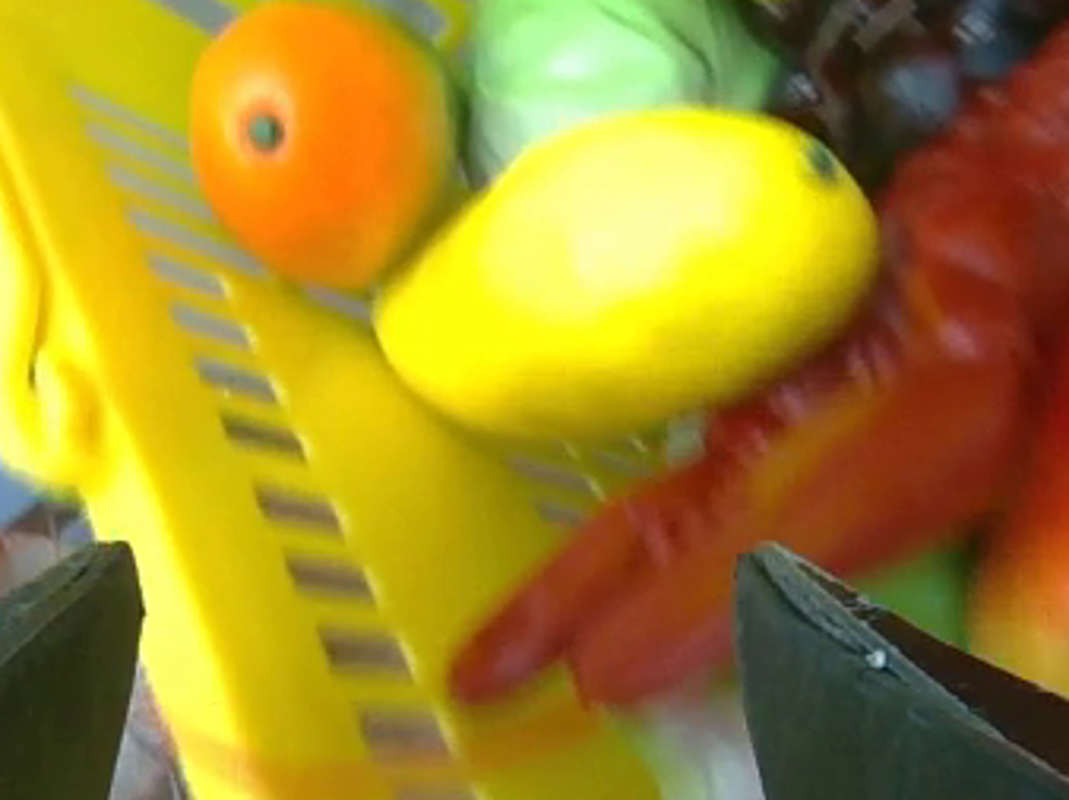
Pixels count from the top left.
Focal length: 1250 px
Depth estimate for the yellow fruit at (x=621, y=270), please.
around 22.6 cm

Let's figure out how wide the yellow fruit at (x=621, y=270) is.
around 6.0 cm

